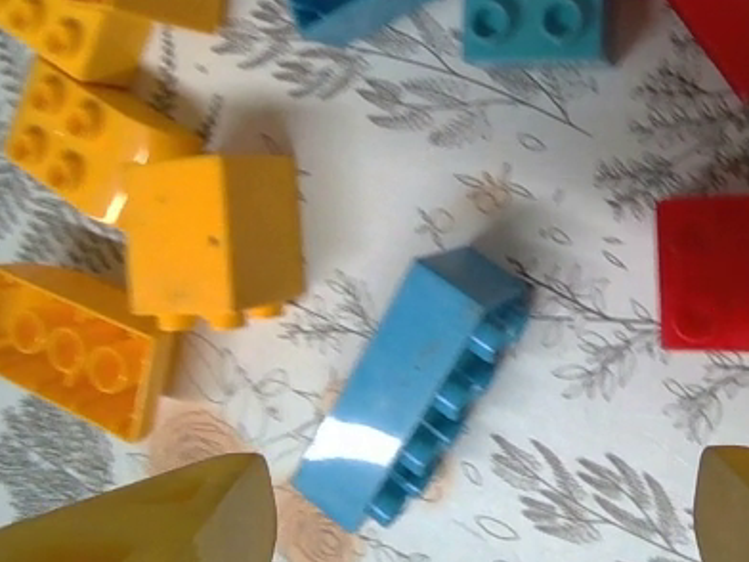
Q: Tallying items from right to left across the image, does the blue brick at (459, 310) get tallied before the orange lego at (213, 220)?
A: Yes.
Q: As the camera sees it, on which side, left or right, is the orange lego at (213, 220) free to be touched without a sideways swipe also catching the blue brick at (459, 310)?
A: Left.
